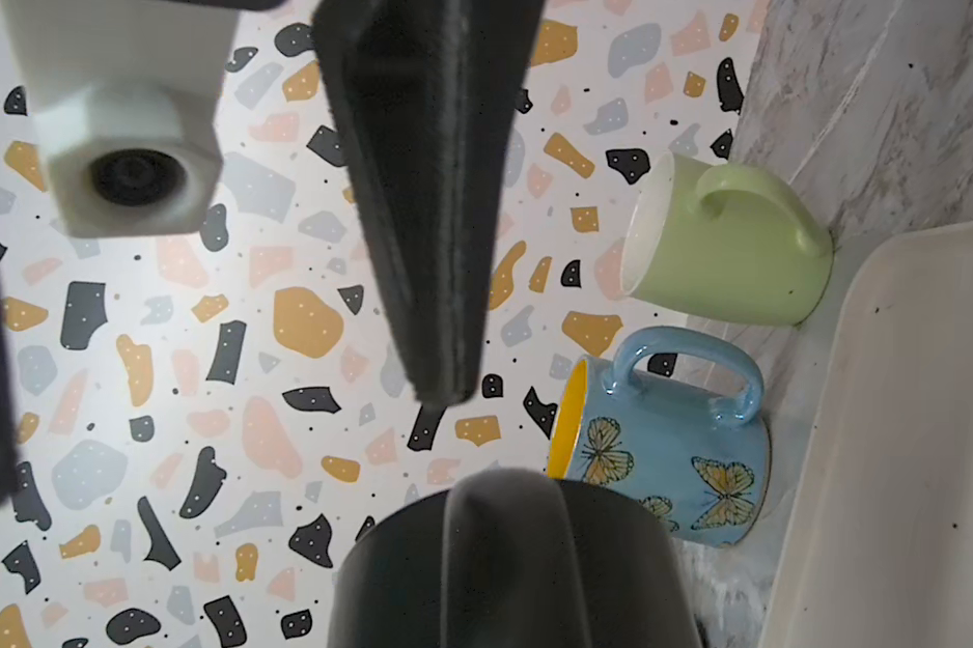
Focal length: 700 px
For the light green mug at x=725, y=245 to end up horizontally centred in the image, which way sideways does it need to move?
Left.
Is the light green mug at x=725, y=245 broader than 30 centimetres?
No.
The location of the light green mug at x=725, y=245: how do I move the handle at x=649, y=340 there, using the camera's left/right, up/down and forward/back? Answer in centimeters.
Right: 4.1 centimetres / up: 4.8 centimetres / back: 0.1 centimetres.
